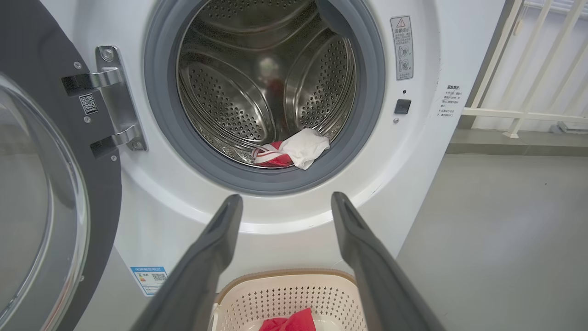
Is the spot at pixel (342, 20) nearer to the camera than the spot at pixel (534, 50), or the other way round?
The spot at pixel (342, 20)
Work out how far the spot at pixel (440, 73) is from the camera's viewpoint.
Approximately 12.2 in
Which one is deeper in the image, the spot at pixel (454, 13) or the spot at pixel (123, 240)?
The spot at pixel (123, 240)
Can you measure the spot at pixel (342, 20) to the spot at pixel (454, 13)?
Approximately 5.6 in
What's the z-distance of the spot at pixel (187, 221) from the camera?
Approximately 15.9 in
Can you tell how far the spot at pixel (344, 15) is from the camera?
Approximately 10.9 in
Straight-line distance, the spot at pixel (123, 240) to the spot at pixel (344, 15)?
Approximately 20.6 in
